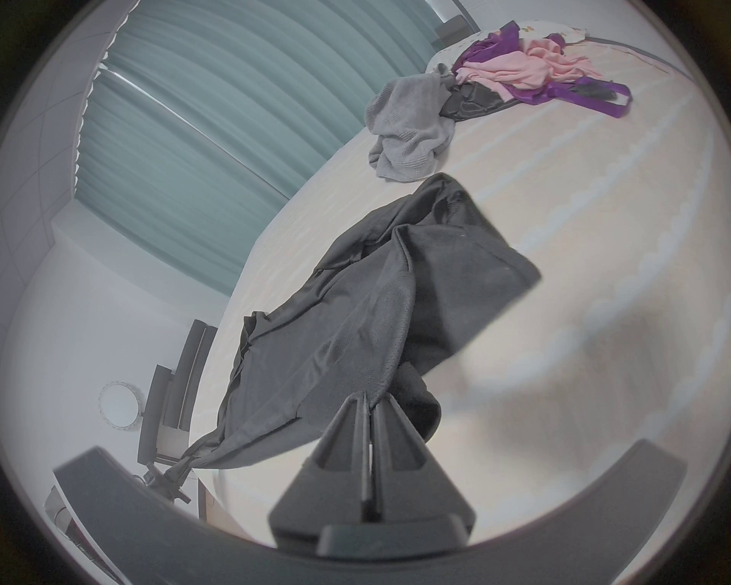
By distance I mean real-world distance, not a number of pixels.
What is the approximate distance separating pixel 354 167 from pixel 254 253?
32.98 inches

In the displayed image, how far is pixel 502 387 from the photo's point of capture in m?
0.097

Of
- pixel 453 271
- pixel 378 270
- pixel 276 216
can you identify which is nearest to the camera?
pixel 453 271

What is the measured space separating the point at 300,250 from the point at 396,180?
270 millimetres

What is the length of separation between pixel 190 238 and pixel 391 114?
2286mm

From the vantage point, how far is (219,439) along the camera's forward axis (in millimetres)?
283

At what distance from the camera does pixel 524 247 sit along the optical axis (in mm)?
123

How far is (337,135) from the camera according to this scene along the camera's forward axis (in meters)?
1.140

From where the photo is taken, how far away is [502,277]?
11.7 cm

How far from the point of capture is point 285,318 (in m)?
0.314

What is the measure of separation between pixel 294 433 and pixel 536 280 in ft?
0.875

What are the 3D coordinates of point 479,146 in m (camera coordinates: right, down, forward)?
(0.156, -0.198, 0.205)

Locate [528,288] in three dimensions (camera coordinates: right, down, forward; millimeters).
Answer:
(110, -3, 109)

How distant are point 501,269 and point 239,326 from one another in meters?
0.647

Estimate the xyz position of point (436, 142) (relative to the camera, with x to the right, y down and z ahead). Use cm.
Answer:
(10.0, -20.9, 22.4)

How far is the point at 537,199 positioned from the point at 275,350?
1.281 ft

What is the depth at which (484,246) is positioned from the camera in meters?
0.128

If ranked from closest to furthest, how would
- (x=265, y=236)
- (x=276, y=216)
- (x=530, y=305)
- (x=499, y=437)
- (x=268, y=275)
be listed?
(x=499, y=437) → (x=530, y=305) → (x=268, y=275) → (x=265, y=236) → (x=276, y=216)

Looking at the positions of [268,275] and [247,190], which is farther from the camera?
[247,190]

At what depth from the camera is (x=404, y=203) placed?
177 millimetres

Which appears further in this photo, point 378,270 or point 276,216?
point 276,216

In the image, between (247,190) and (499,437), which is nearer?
(499,437)

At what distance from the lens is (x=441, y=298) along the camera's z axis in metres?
0.138
